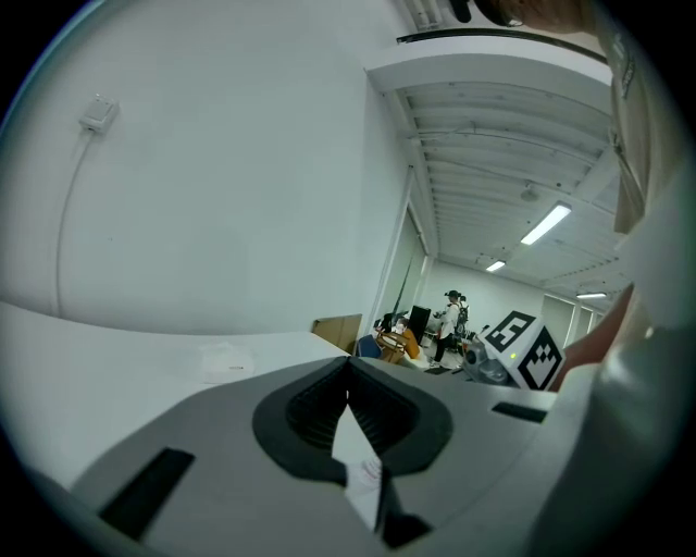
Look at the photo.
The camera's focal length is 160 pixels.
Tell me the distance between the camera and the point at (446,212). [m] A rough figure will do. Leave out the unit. 2.5
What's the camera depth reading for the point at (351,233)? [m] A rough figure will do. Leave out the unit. 1.0
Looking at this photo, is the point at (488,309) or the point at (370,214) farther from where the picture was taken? point at (488,309)
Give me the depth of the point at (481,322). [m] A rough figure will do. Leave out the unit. 3.7
